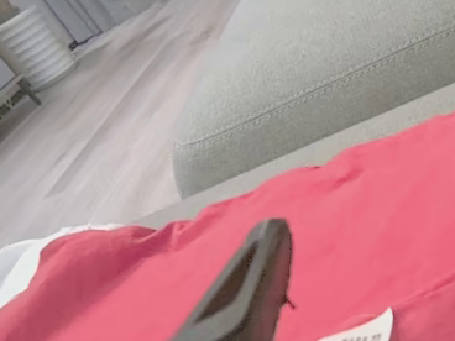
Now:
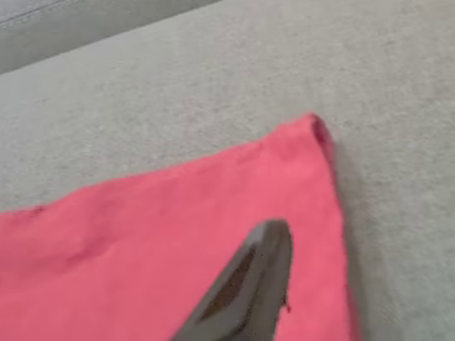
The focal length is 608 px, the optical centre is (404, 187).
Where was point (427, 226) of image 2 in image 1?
out of view
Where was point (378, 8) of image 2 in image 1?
out of view
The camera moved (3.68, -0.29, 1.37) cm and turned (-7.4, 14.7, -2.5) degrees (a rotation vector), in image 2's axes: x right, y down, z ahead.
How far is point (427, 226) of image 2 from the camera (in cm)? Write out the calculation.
Match in image 1: out of view, so can't triangulate
Estimated depth ≈ 17.4 cm
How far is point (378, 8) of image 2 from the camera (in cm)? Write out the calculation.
Match in image 1: out of view, so can't triangulate
Estimated depth ≈ 27.5 cm
